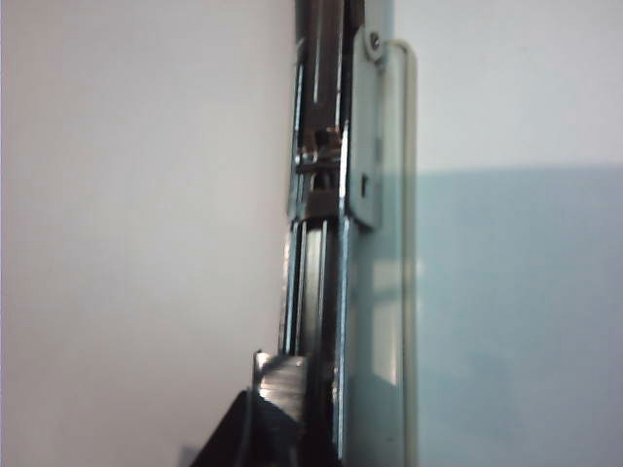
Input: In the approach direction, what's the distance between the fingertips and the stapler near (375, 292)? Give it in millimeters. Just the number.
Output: 39
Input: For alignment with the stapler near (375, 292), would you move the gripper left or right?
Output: right
